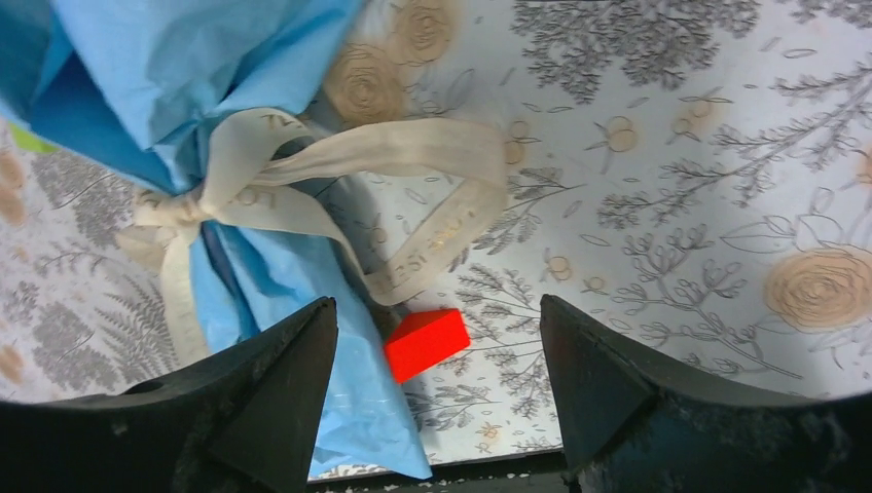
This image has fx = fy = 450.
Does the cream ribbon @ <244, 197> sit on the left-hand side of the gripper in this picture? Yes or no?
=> yes
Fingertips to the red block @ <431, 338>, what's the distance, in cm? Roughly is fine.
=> 11 cm
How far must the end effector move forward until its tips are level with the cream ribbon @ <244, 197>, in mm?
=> 57 mm
